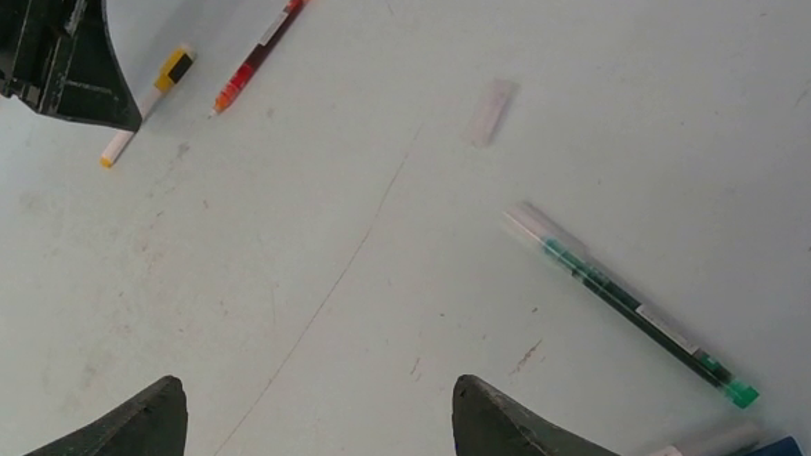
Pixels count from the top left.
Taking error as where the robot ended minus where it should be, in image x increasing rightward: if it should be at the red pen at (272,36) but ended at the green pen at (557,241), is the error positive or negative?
positive

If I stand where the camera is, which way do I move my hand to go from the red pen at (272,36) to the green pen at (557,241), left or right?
right

